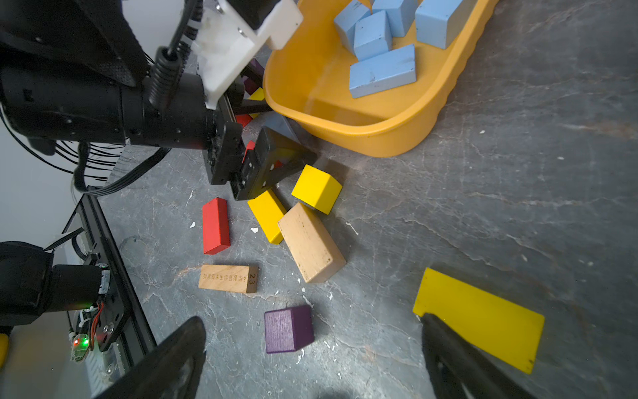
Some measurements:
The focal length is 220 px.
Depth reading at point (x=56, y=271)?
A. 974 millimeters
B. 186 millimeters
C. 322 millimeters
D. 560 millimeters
C

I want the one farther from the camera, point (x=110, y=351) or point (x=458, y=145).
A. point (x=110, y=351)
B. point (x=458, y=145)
A

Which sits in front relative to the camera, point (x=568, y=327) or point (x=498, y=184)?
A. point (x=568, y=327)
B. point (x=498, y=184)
A

